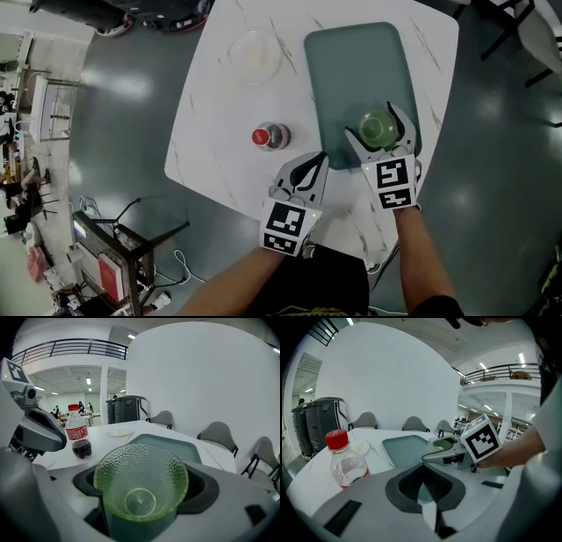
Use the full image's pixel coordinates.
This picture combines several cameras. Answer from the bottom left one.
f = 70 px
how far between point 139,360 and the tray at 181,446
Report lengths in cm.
roughly 257cm

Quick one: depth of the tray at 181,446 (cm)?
roughly 26cm

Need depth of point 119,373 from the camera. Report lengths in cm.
roughly 260cm

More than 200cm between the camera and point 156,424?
no

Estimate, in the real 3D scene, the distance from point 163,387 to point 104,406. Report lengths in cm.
roughly 213cm

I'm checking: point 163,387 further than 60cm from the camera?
yes

